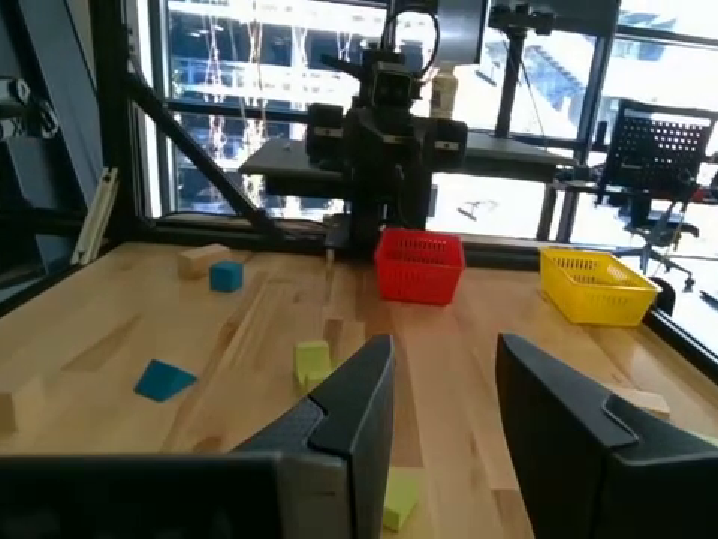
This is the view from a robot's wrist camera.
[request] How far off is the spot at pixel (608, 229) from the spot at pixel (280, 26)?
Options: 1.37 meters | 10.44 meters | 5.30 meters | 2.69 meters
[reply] 2.69 meters
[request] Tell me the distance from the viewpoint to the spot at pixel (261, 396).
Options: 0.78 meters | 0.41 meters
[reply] 0.41 meters
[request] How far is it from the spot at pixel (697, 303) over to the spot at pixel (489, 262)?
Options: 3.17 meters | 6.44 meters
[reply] 3.17 meters
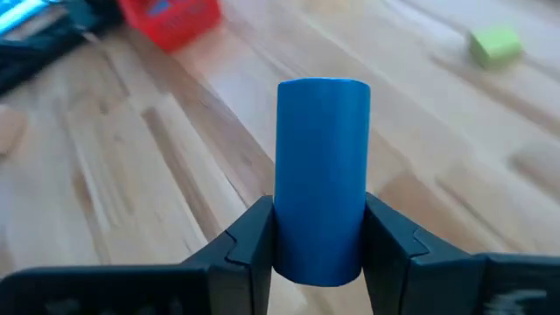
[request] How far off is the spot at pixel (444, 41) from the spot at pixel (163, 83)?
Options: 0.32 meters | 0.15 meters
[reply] 0.32 meters
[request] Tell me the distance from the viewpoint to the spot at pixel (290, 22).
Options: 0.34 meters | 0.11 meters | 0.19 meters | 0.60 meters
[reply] 0.34 meters
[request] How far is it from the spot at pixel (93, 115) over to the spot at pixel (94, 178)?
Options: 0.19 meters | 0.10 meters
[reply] 0.10 meters
